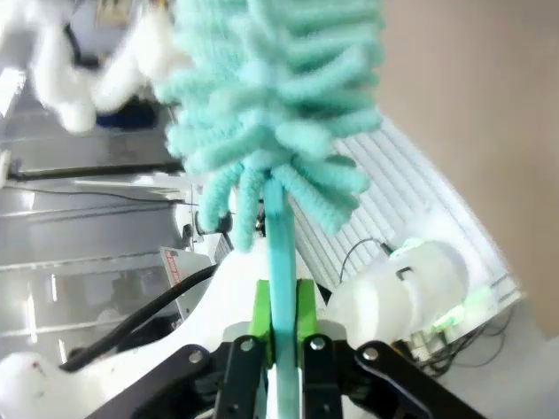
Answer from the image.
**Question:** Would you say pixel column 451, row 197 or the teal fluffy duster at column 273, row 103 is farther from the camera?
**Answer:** pixel column 451, row 197

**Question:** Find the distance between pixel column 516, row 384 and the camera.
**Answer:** 35.5 inches

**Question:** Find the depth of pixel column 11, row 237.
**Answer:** 93.2 inches

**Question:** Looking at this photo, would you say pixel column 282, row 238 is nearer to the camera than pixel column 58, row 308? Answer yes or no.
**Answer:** yes

